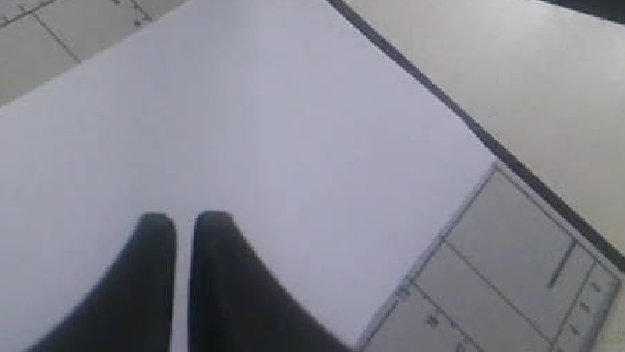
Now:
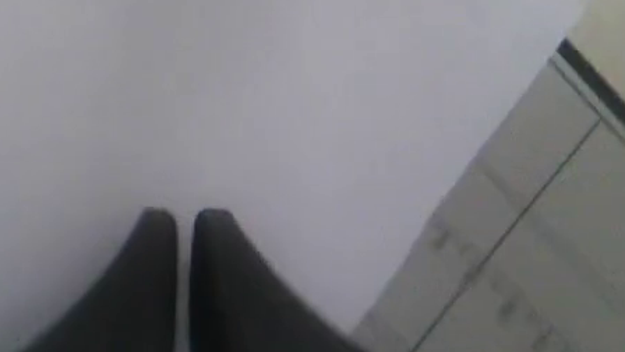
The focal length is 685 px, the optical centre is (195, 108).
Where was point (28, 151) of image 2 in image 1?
[60, 196]
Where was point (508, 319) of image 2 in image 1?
[433, 327]
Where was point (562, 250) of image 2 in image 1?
[473, 277]
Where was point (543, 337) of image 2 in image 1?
[462, 342]
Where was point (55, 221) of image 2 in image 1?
[81, 247]
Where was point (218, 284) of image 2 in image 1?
on the gripper
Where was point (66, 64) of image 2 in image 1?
[86, 136]
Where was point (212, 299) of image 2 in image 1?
on the gripper
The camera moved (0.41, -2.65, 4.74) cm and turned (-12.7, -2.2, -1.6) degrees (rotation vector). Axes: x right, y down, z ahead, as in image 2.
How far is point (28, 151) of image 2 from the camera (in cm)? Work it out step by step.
Same point in image 1: (60, 196)
Lens distortion: small
Without the rotation = (60, 196) rotated by (12.7, 2.2, 1.6) degrees = (87, 40)
Parallax in y = 40 - 151 = -111 px
Pixels from centre = 40 - 108 = -68 px
Depth = (focal length · move down - pixels from centre · move ahead) / parallax = (685 · (-2.65) - (-68) · 4.74) / (-111) = (-1815.25 - (-322.32)) / (-111) = -1492.93 / (-111) = 13.4 cm
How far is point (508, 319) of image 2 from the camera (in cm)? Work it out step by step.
Same point in image 1: (433, 327)
Lens distortion: small
Without the rotation = (433, 327) rotated by (12.7, 2.2, 1.6) degrees = (447, 177)
Parallax in y = 177 - 319 = -142 px
Pixels from centre = 177 - 108 = 69 px
Depth = (focal length · move down - pixels from centre · move ahead) / parallax = (685 · (-2.65) - 69 · 4.74) / (-142) = (-1815.25 - 327.06) / (-142) = -2142.31 / (-142) = 15.1 cm
